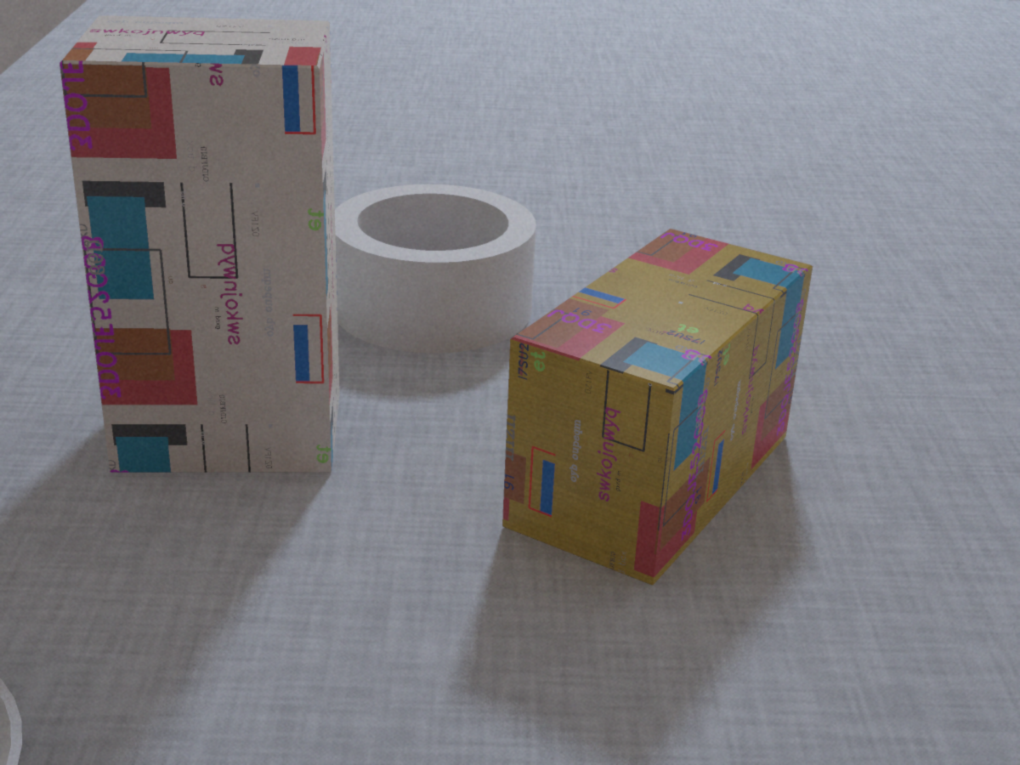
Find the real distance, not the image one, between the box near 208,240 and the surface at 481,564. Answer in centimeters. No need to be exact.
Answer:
Just about 16 cm.
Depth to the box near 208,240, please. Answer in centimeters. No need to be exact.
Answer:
Somewhere near 51 cm.
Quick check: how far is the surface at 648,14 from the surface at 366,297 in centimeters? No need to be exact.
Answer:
It's about 72 cm.
